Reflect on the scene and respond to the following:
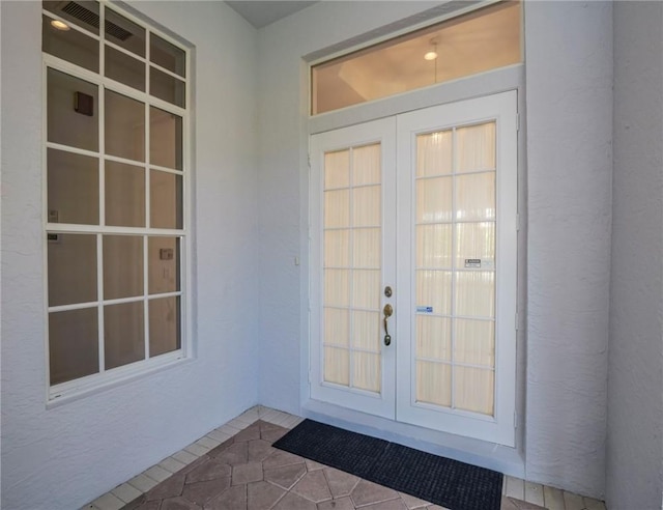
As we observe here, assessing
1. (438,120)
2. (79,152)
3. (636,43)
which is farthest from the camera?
(438,120)

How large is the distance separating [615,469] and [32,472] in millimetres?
3059

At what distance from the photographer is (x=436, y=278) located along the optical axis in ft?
7.89

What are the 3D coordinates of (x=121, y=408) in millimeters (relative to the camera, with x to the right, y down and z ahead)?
(-1351, 991, 2070)

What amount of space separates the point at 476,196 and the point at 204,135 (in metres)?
2.15

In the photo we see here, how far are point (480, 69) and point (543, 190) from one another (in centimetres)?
97

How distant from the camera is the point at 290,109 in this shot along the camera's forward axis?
2.91 metres

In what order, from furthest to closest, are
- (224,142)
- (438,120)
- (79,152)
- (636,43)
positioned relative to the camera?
(224,142) → (438,120) → (79,152) → (636,43)

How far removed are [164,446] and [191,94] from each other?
105 inches

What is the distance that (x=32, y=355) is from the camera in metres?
1.69

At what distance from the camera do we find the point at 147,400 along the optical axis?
2.22m

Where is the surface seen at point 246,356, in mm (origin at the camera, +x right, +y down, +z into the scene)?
(-800, 946, 3010)

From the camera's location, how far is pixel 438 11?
2.31m

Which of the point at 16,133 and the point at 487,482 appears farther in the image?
the point at 487,482

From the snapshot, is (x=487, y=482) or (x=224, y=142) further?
(x=224, y=142)

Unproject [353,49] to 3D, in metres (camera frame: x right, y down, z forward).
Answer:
(0.19, -1.74, 2.72)

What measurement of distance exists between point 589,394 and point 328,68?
3125 millimetres

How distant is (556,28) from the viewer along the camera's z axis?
1.95 metres

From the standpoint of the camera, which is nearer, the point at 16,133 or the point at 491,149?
the point at 16,133

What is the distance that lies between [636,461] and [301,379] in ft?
7.20

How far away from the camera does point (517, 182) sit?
2.12 meters

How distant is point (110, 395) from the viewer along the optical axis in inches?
79.4

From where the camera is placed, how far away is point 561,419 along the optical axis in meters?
1.96
